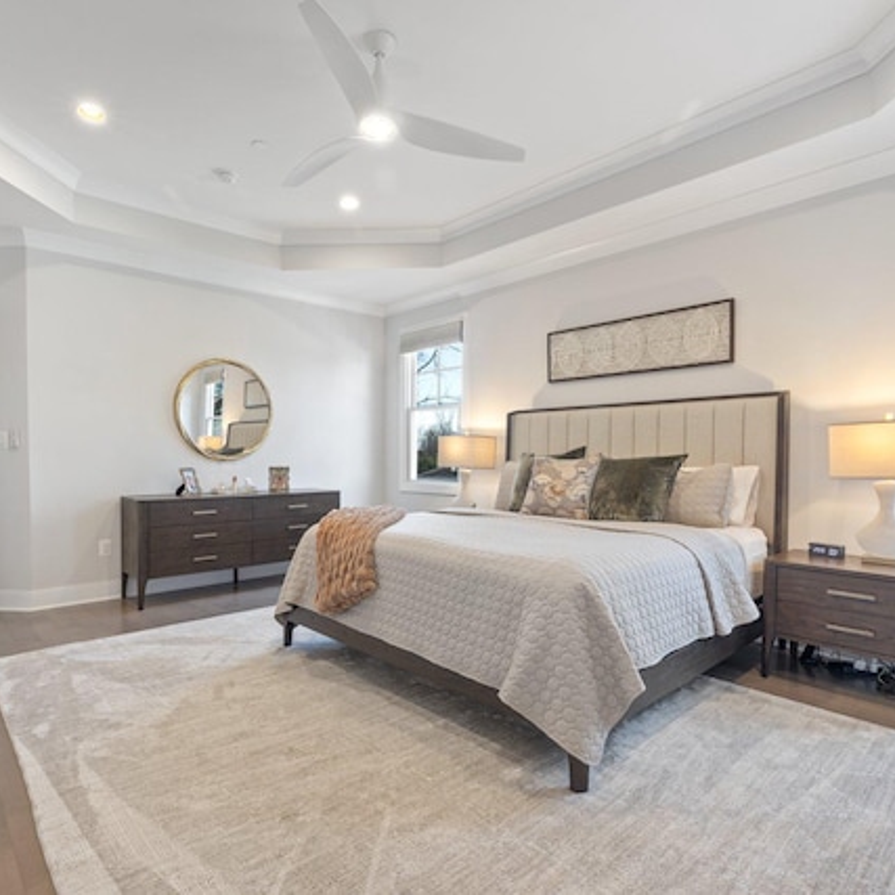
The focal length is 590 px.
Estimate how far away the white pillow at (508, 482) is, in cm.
425.8
